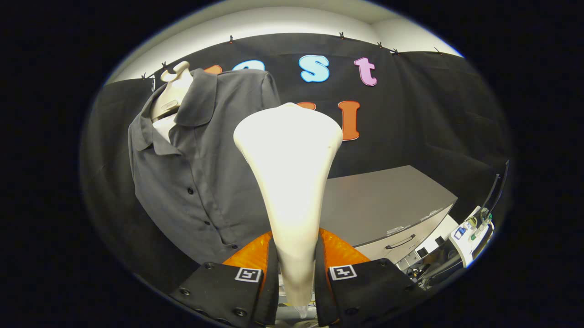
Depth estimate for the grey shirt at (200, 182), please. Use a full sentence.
The distance between the lens and the grey shirt at (200, 182) is 26.2 cm.
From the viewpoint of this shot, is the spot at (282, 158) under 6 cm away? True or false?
false
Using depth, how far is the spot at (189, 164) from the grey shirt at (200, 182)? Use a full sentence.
The distance separating the spot at (189, 164) and the grey shirt at (200, 182) is roughly 5.0 cm.
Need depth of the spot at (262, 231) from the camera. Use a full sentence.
From the lens, the spot at (262, 231) is about 32.8 cm away.
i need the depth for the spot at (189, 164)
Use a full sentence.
Measured from the camera, the spot at (189, 164) is 24.4 cm away.
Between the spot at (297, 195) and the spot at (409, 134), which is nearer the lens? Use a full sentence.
Of the spot at (409, 134) and the spot at (297, 195), the shallower in depth is the spot at (297, 195).
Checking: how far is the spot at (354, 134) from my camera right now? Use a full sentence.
By my estimate, the spot at (354, 134) is 103.1 cm from the camera.
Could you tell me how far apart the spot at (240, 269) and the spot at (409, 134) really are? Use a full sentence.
As the crow flies, the spot at (240, 269) to the spot at (409, 134) is 146.1 cm.
